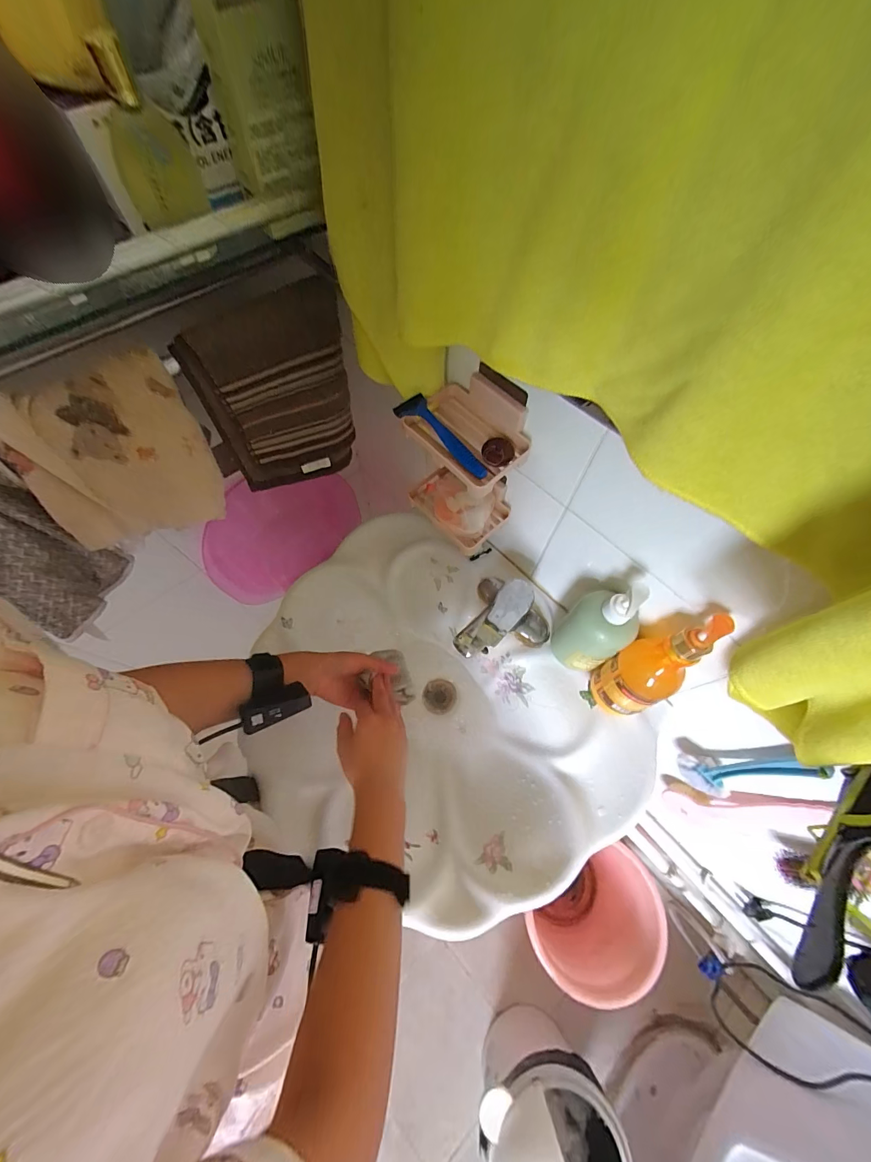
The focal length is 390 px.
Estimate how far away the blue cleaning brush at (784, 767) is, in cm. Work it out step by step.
Edges: (678, 768), (834, 773)
Actual size across the line of sight: about 19.0 cm
Apparent size = sqrt((834 - 678)^2 + (773 - 768)^2) = 156 px
Distance = focal length * actual size / apparent size = 390 * 19.0 / 156 = 47.5 cm
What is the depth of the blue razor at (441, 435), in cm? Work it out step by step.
Edges: (400, 404), (489, 474)
Actual size across the line of sight: about 12.5 cm
Apparent size = sqrt((489 - 400)^2 + (474 - 404)^2) = 113 px
Distance = focal length * actual size / apparent size = 390 * 12.5 / 113 = 43.1 cm
